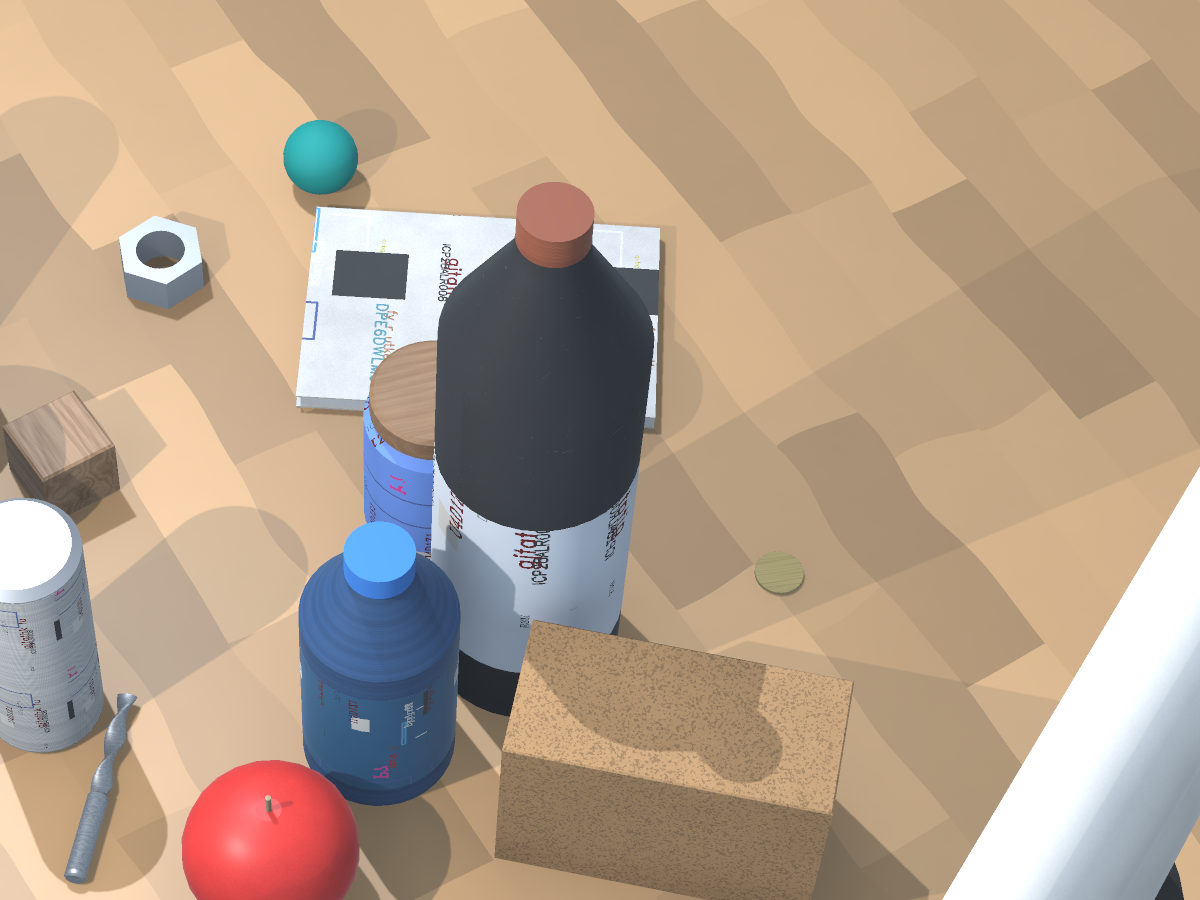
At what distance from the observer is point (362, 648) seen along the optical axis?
127.0cm

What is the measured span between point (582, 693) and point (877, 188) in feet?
1.358

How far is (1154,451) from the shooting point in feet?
4.932

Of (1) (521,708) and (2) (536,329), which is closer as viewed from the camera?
(2) (536,329)

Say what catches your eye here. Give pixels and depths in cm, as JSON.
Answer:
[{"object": "box", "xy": [669, 767], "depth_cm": 127.2}, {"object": "cube", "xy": [62, 454], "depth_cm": 141.6}]

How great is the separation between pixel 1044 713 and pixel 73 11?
64.3 cm

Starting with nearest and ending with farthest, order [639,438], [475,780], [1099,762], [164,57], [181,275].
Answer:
[1099,762] → [639,438] → [475,780] → [181,275] → [164,57]

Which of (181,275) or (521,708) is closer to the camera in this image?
(521,708)

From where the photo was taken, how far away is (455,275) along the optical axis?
1528mm

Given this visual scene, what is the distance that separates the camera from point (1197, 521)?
2.736 feet

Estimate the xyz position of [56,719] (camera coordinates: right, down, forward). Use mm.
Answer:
(-241, 119, 1343)

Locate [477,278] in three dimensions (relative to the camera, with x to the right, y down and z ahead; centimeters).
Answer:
(-4.9, -6.8, 121.0)

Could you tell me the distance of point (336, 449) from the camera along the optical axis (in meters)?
1.474

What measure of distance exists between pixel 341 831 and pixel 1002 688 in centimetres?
32.8

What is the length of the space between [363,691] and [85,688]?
0.463 feet

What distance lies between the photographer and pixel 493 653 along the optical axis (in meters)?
1.352

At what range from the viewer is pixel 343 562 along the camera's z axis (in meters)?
1.281

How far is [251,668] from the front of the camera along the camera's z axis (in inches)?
55.13
